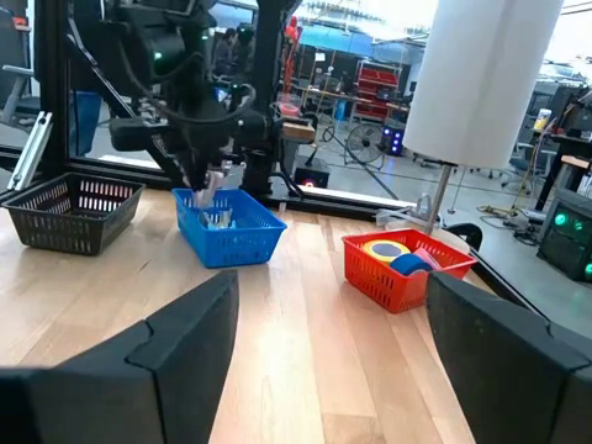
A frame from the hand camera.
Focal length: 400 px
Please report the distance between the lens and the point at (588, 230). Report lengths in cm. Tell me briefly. The estimated depth of the point at (588, 230) from the camera is 288.2 centimetres.
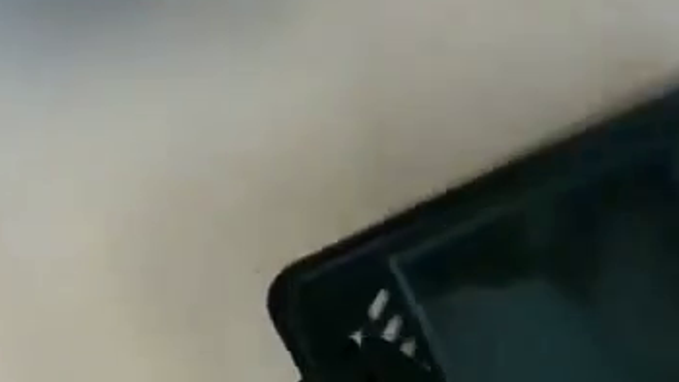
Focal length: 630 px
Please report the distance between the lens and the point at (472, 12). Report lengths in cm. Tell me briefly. The estimated depth of the point at (472, 12) from the camera is 15.8 centimetres.
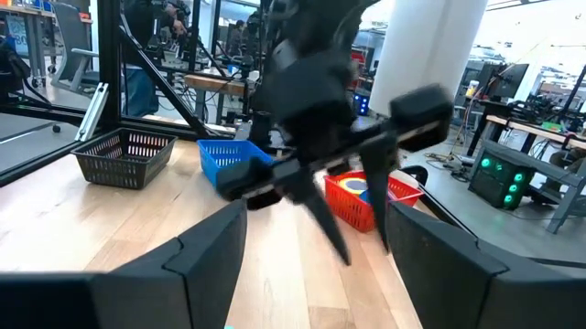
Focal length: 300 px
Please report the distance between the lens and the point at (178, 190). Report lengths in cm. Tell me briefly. The estimated depth of the point at (178, 190) from the camera is 48.7 centimetres.
